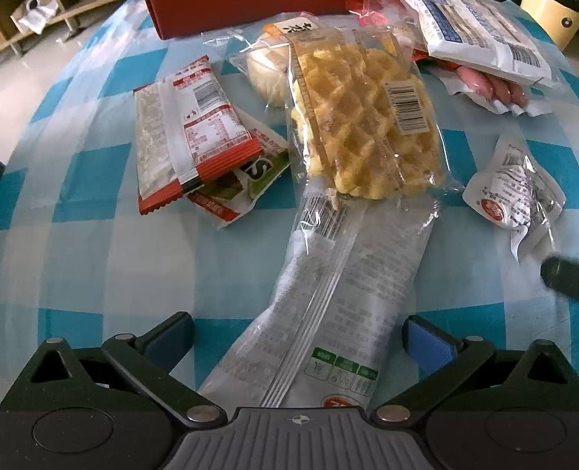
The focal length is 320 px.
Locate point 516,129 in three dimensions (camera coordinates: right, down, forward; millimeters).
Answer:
(162, -78, 181)

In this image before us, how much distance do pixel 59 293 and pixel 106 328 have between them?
4.4 cm

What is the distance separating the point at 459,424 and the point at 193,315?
0.13 metres

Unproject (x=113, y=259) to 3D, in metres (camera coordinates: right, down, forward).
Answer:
(-0.100, 0.013, 0.163)

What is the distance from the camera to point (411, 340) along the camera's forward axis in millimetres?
127

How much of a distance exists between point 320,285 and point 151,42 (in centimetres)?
26.9

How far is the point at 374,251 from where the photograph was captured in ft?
0.45

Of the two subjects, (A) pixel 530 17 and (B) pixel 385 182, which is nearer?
(B) pixel 385 182

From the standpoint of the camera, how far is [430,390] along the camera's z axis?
0.07 m

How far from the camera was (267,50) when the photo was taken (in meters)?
0.16

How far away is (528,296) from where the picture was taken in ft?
0.47

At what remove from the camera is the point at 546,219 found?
155 mm

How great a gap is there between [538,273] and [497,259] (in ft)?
0.10

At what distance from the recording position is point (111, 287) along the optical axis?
158mm

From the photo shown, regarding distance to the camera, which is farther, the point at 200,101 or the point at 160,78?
the point at 160,78

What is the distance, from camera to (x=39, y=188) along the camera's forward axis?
7.38 inches

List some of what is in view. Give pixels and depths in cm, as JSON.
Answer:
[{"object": "long silver packet", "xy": [336, 298], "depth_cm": 13.3}]
